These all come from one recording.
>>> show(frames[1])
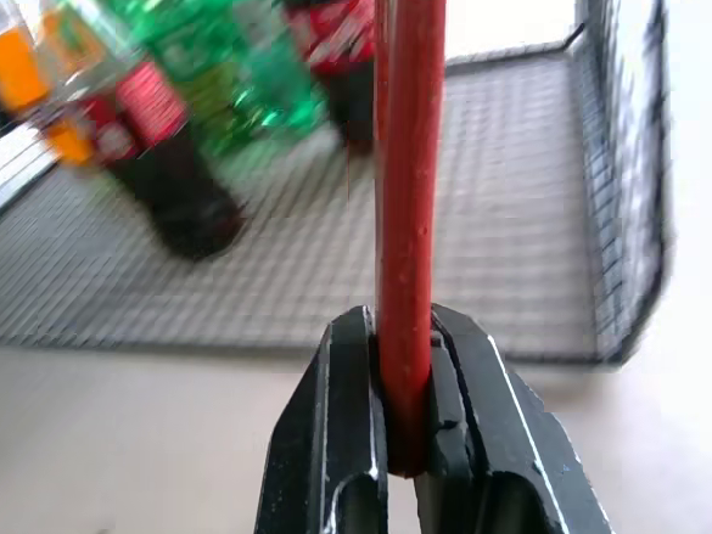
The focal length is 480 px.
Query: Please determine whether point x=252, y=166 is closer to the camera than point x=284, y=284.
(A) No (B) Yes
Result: (A) No
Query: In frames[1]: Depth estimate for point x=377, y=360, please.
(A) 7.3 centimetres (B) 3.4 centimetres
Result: (A) 7.3 centimetres
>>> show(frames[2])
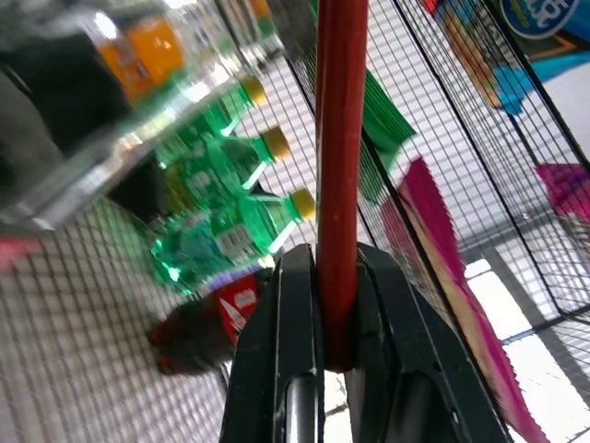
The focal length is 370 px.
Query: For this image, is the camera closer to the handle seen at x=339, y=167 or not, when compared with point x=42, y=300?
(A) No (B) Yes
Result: (B) Yes
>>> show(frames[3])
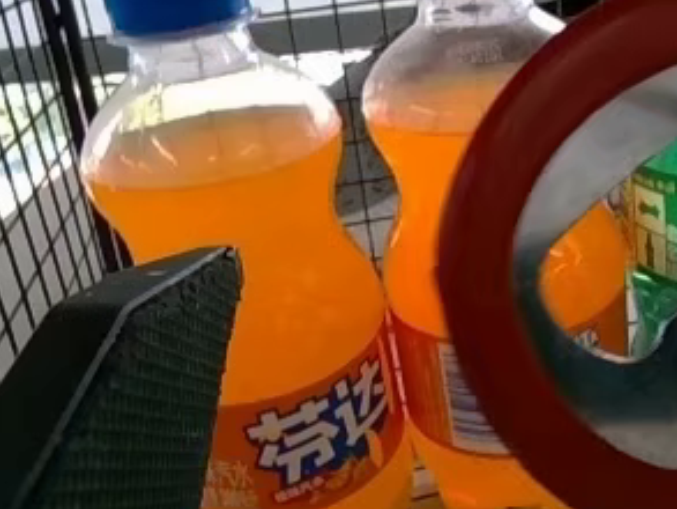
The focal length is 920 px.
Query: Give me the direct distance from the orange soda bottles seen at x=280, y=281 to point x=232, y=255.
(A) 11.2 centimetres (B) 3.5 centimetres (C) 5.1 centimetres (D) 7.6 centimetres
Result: (A) 11.2 centimetres
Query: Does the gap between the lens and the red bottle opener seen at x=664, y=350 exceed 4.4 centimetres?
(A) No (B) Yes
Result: (B) Yes
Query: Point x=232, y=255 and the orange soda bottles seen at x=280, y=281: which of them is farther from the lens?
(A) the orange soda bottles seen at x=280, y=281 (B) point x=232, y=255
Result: (A) the orange soda bottles seen at x=280, y=281
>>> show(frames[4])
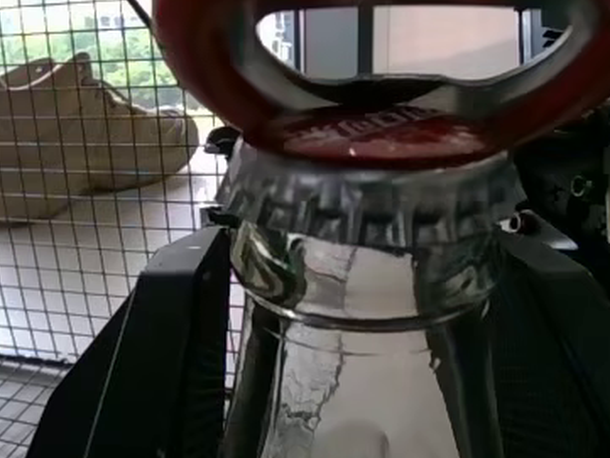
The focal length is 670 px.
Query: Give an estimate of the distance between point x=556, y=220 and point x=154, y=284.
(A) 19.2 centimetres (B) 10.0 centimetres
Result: (B) 10.0 centimetres
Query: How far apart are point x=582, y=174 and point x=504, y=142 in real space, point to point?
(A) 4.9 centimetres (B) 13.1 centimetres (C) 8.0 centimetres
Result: (C) 8.0 centimetres
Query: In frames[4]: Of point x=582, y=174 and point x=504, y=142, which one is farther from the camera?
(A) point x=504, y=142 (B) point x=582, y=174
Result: (B) point x=582, y=174
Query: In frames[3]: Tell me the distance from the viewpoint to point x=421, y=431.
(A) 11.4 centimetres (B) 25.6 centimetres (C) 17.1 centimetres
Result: (B) 25.6 centimetres
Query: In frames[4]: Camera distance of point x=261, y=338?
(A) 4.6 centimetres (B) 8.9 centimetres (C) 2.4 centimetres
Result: (B) 8.9 centimetres
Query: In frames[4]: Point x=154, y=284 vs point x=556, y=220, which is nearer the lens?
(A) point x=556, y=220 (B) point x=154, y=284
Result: (B) point x=154, y=284
